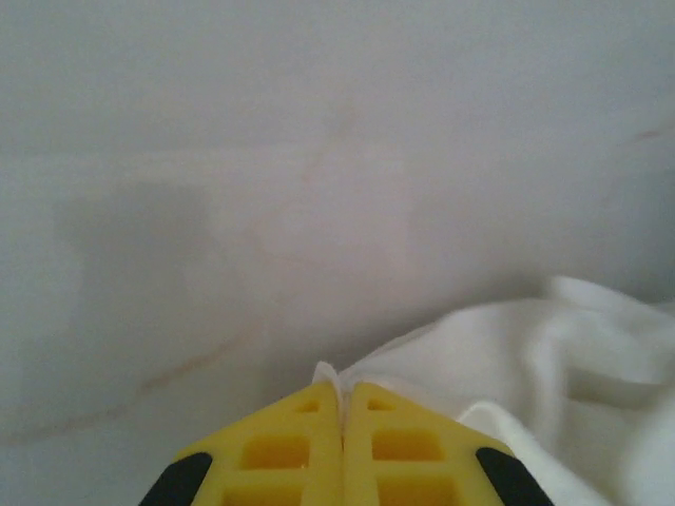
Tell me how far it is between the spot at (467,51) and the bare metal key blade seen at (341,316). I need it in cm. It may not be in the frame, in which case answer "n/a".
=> n/a
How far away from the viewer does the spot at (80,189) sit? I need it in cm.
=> In camera coordinates, the spot at (80,189) has a depth of 9.2 centimetres.
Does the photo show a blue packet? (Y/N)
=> N
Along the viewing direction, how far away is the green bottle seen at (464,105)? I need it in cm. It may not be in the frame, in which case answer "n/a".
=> n/a
